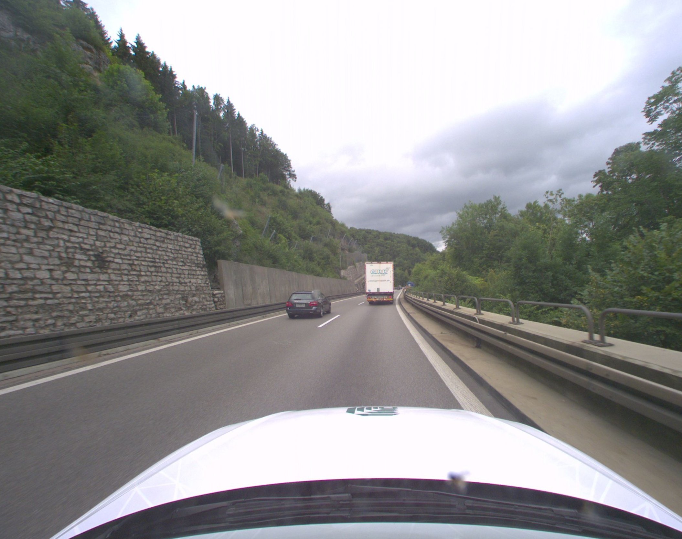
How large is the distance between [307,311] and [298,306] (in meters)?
0.55

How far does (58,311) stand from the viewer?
8.13m

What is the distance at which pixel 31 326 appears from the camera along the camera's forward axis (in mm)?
7462

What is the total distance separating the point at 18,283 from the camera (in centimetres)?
742

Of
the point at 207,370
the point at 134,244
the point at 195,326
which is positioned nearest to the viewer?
the point at 207,370

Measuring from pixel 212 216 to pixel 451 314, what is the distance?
54.7ft

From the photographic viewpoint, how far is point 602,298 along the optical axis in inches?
381

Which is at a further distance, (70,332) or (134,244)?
(134,244)

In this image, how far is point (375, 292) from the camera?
2735 centimetres

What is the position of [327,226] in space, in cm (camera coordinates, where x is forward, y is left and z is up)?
(7393, 266, 961)

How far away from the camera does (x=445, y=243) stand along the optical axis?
71858mm

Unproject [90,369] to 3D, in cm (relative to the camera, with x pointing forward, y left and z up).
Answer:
(677, 507, -203)

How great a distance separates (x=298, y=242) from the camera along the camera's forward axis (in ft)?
186

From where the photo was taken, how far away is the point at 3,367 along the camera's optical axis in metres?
6.39

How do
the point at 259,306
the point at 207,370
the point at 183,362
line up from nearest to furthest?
the point at 207,370 → the point at 183,362 → the point at 259,306

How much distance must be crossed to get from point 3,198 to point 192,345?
5.09 m

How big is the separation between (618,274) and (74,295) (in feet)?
52.2

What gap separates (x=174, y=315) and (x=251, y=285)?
733cm

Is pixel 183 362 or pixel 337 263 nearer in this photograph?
pixel 183 362

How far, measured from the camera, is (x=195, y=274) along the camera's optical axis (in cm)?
1406

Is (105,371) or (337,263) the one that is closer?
(105,371)

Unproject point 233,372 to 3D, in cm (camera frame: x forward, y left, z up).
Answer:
(597, 197, -191)

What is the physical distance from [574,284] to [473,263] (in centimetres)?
4319
